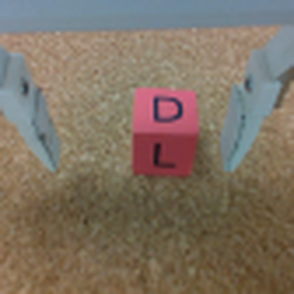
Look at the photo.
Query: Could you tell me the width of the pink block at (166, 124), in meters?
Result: 0.031
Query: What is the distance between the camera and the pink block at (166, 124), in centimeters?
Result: 18.6
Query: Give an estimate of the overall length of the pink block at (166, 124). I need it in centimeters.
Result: 4.6
